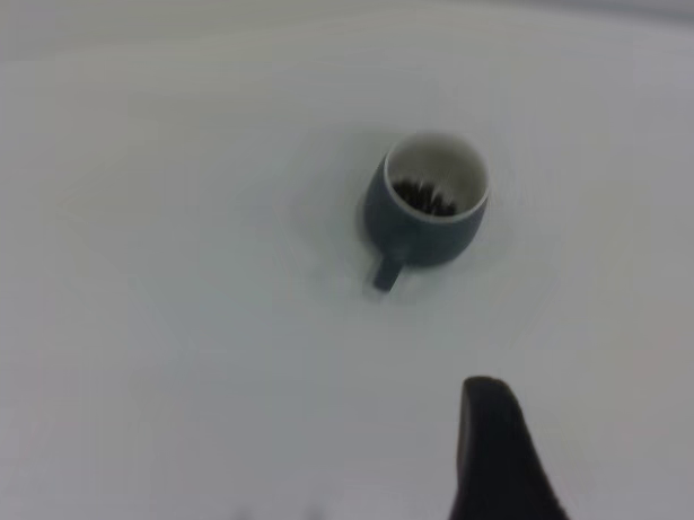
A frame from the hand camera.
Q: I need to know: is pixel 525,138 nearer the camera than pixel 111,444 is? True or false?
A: False.
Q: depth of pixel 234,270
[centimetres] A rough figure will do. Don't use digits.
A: Fifty centimetres.
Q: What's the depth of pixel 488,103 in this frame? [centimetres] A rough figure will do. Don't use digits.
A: Fifty-nine centimetres.
